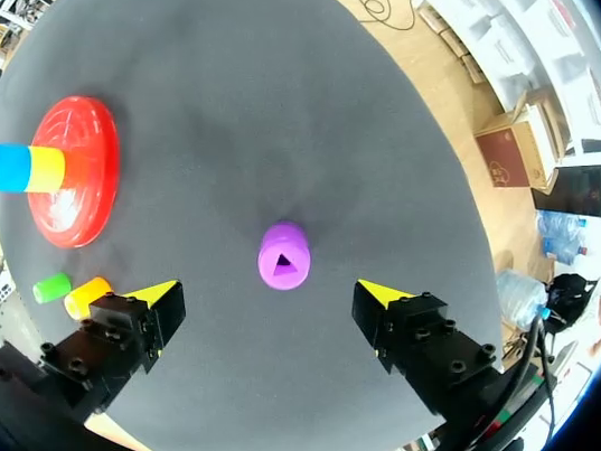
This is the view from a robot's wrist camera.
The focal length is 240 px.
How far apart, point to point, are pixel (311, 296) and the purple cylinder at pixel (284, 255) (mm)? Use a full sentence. The 3D distance between pixel (311, 296) and the purple cylinder at pixel (284, 255) comes to 77 mm.
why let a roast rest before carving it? Resting lets the juices settle back into the meat so less runs out when you cut it.
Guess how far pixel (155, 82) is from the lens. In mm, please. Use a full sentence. The camera sees pixel (155, 82) at a depth of 162 mm.
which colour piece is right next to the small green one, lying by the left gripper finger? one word yellow
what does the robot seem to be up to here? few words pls picking up or stacking coloured cylinders
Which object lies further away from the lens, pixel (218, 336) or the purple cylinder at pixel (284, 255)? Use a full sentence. When pixel (218, 336) and the purple cylinder at pixel (284, 255) are compared by camera distance, the farther is pixel (218, 336).
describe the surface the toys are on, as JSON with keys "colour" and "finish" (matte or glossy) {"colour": "dark grey", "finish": "matte"}
